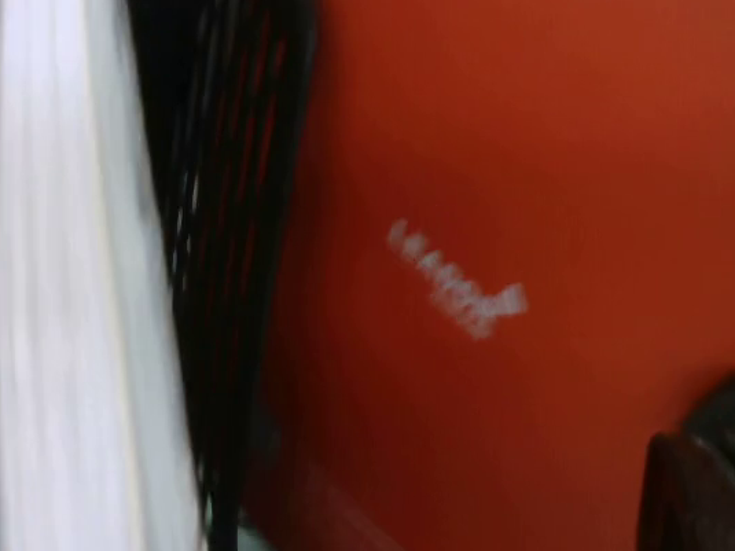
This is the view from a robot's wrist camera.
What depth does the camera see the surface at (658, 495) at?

107 millimetres

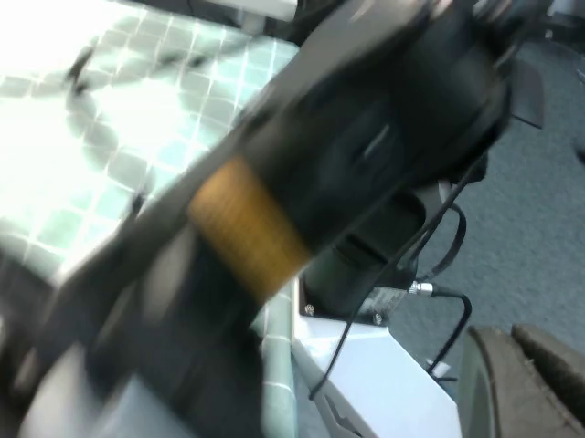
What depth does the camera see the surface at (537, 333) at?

108 millimetres

